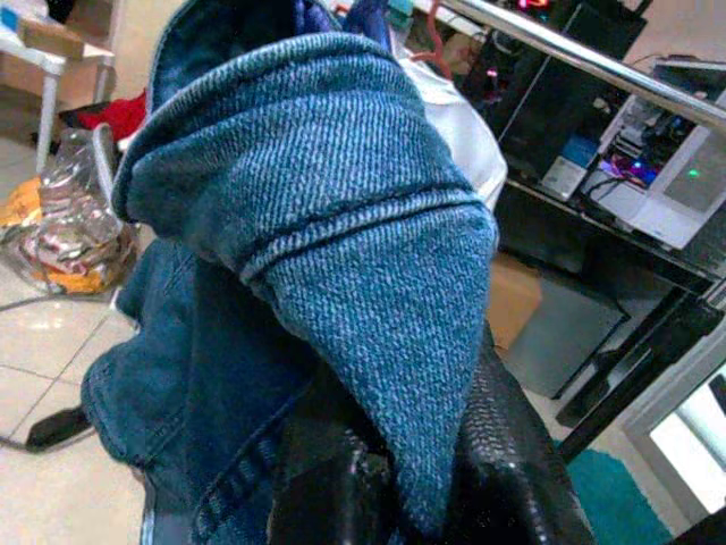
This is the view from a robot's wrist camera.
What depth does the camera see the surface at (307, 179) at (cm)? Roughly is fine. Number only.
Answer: 6
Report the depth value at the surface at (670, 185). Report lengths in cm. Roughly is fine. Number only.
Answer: 110
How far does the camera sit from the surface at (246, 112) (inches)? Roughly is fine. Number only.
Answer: 3
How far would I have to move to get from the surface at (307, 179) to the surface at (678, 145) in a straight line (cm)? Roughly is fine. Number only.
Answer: 137
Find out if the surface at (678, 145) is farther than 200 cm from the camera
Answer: no
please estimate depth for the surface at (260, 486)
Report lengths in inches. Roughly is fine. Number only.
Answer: 4
